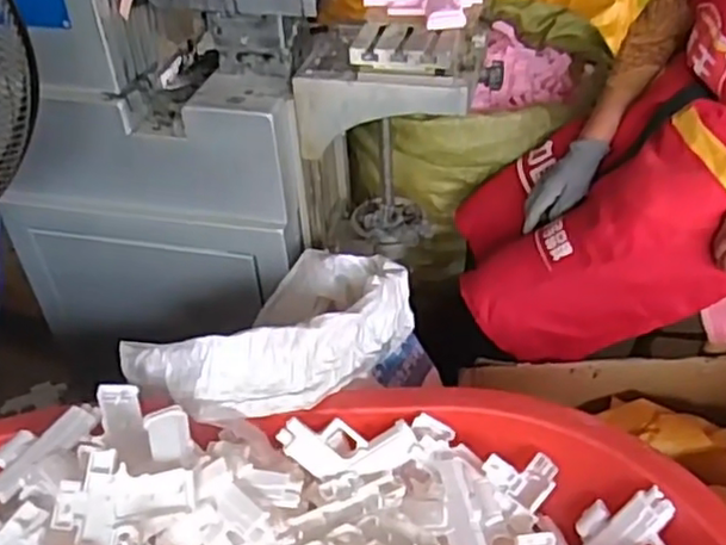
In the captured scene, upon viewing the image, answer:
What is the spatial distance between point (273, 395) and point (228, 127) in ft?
1.159

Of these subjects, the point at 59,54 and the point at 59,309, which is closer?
the point at 59,54

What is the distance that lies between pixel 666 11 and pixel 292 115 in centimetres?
51.4

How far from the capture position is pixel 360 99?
95.2 centimetres

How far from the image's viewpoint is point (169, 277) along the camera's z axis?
117.1cm

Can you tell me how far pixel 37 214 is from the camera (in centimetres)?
112.9

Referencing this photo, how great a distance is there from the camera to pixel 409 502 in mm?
777

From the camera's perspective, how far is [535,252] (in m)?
1.049

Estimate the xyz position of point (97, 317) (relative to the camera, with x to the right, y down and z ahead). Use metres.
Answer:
(-0.437, 0.075, 1.245)

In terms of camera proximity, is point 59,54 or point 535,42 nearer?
point 59,54

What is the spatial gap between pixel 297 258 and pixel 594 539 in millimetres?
548

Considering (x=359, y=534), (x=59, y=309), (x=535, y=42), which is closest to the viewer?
(x=359, y=534)

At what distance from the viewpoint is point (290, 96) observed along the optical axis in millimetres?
971

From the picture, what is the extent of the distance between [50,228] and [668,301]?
35.03 inches

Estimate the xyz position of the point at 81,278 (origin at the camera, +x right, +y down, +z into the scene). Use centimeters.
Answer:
(-44.7, 1.0, 120.4)

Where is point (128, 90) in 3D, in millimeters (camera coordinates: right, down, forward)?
(-308, -239, 1006)

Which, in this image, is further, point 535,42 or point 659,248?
point 535,42

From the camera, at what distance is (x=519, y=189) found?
1.170 metres

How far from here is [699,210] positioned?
0.922 m

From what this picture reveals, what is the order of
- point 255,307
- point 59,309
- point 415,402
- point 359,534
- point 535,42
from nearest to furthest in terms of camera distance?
1. point 359,534
2. point 415,402
3. point 255,307
4. point 59,309
5. point 535,42

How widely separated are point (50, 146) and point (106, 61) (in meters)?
0.163

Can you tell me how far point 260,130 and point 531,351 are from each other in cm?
49.7

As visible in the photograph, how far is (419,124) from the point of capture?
4.030 feet
